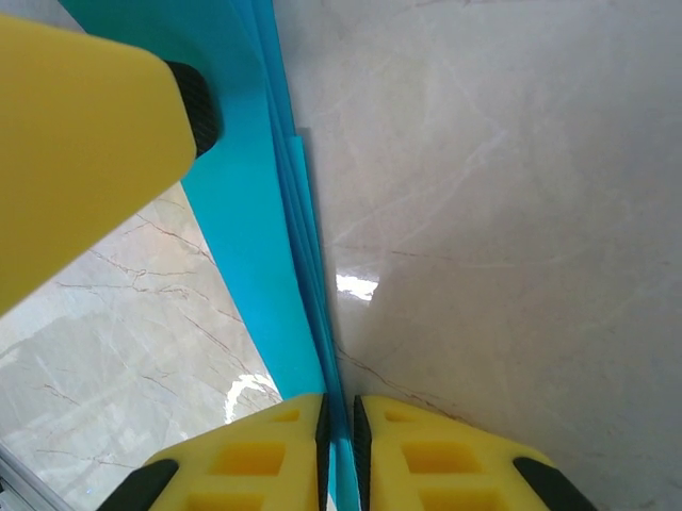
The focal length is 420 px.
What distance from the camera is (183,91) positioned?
7.3cm

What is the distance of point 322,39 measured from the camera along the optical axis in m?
0.071

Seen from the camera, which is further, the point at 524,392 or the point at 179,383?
the point at 179,383

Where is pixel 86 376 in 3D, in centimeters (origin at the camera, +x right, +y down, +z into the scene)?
(-10.3, 4.9, 17.1)

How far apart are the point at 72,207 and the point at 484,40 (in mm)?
56

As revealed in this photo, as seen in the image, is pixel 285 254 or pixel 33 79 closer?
pixel 33 79

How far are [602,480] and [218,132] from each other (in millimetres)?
92

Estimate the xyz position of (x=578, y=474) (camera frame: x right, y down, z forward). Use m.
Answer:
(0.041, 0.037, 0.070)

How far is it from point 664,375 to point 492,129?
1.67 inches

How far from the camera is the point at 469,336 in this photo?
73 mm

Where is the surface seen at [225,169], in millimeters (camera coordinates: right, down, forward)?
(-23, -18, 87)

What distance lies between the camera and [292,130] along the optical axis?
0.078 metres

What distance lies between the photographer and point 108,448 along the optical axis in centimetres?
18.4

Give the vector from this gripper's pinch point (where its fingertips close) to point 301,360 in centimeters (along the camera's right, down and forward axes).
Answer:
(-0.9, -1.2, 0.2)

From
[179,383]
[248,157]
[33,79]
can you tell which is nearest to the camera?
[33,79]

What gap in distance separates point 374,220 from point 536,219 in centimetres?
2.7

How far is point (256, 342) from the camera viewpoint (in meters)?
0.101

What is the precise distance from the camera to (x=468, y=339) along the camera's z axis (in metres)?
0.073

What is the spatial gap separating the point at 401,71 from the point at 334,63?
0.041ft

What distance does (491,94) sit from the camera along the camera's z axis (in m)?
0.059

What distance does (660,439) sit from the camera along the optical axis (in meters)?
0.061

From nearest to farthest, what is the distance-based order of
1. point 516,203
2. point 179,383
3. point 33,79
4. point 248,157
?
point 33,79, point 516,203, point 248,157, point 179,383

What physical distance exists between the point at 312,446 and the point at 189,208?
2.54 inches

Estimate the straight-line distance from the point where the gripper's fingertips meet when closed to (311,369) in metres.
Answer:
0.012

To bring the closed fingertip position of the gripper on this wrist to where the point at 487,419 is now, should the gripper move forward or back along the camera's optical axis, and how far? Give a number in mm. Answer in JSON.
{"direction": "back", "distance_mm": 17}

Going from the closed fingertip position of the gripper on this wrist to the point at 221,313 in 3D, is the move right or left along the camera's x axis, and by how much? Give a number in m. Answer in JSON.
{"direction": "left", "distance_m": 0.031}

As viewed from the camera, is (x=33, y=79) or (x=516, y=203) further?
(x=516, y=203)
